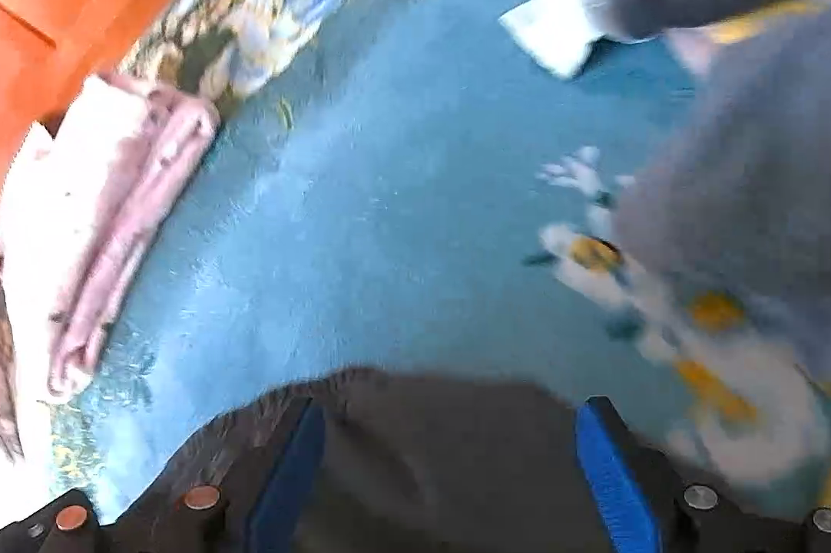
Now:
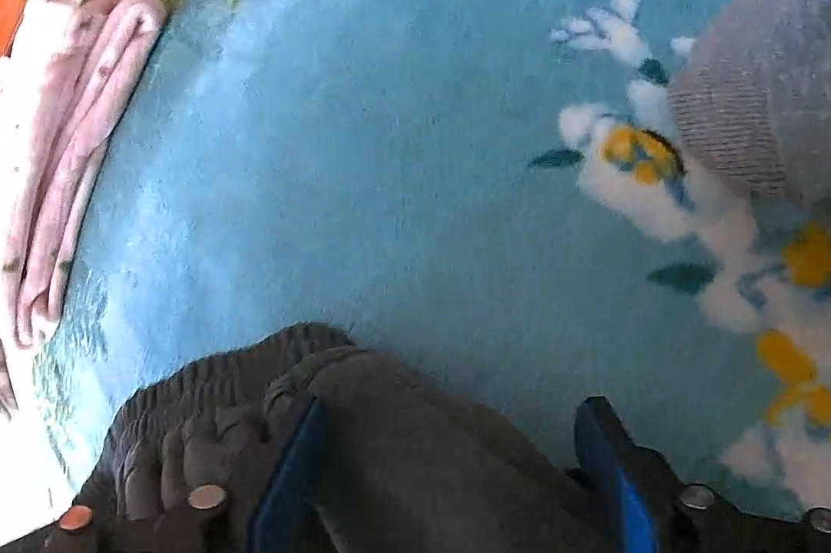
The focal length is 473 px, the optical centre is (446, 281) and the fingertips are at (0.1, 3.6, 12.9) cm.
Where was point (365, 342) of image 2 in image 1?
[397, 377]
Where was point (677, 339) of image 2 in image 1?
[621, 371]
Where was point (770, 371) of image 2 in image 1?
[690, 387]
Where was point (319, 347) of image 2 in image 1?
[361, 376]
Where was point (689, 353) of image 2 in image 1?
[630, 379]
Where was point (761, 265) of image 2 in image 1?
[677, 320]
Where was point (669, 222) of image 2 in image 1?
[615, 298]
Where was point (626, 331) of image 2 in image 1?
[586, 370]
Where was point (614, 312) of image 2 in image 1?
[578, 358]
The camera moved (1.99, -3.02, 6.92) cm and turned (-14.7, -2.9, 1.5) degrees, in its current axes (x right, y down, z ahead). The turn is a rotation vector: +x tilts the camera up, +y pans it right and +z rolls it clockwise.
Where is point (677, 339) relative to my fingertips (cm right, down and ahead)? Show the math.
Match in image 1: (621, 371)
Lens distortion: large, but it mostly cancels out here
With the camera's turn undone = (621, 371) rotated by (14.7, 2.9, -1.5) degrees = (647, 244)
Parallax in y = 244 - 339 = -95 px
Pixels from centre = 244 - 281 = -37 px
Depth = (focal length · move down - pixels from centre · move ahead) / parallax = (473 · (-3.02) - (-37) · 6.92) / (-95) = (-1428.46 - (-256.04)) / (-95) = -1172.42 / (-95) = 12.3 cm
Right of the camera ≈ 6.6 cm
Down from the camera ≈ 1.6 cm
From the fingertips = (right, down, depth) - fingertips = (6.6, 1.6, 12.3) - (0.1, 3.6, 12.9) = (6.5, -2.0, -0.6) cm
Between the fingers? no
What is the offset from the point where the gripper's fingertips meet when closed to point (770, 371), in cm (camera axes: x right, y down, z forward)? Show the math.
Match in image 1: (690, 387)
Lens distortion: large, but it mostly cancels out here
With the camera's turn undone = (690, 387) rotated by (14.7, 2.9, -1.5) degrees = (716, 258)
Parallax in y = 258 - 371 = -113 px
Pixels from centre = 258 - 281 = -23 px
Depth = (focal length · move down - pixels from centre · move ahead) / parallax = (473 · (-3.02) - (-23) · 6.92) / (-113) = (-1428.46 - (-159.16)) / (-113) = -1269.3 / (-113) = 11.2 cm
Right of the camera ≈ 9.4 cm
Down from the camera ≈ 2.6 cm
From the fingertips = (right, down, depth) - fingertips = (9.4, 2.6, 11.2) - (0.1, 3.6, 12.9) = (9.3, -1.0, -1.7) cm
Between the fingers? no
